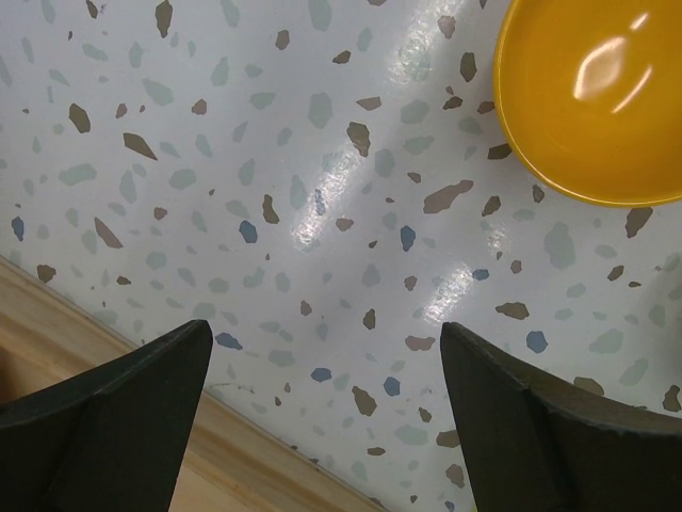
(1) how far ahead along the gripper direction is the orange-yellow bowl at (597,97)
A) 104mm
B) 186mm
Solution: A)
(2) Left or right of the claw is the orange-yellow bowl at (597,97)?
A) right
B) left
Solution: A)
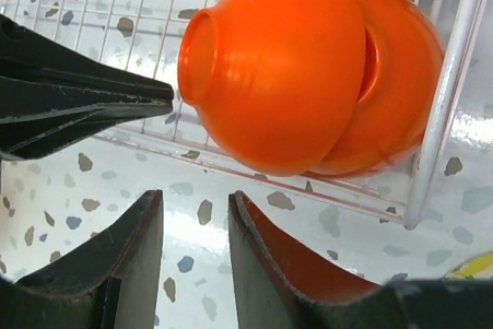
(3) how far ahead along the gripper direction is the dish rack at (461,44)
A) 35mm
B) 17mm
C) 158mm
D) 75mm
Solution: A)
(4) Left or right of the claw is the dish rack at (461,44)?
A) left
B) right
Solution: B)
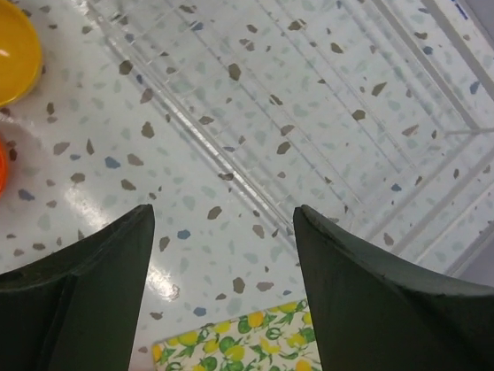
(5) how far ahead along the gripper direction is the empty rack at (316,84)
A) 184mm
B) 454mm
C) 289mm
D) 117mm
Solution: C)
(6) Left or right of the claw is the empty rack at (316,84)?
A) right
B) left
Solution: A)
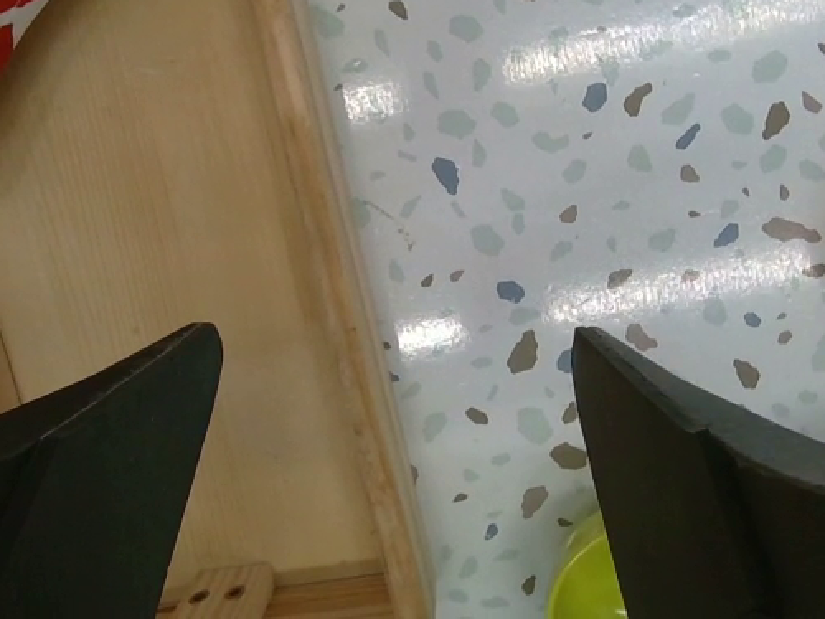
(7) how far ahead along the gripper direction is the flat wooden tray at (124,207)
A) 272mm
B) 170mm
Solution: B)
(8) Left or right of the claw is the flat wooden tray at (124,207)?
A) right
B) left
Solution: B)
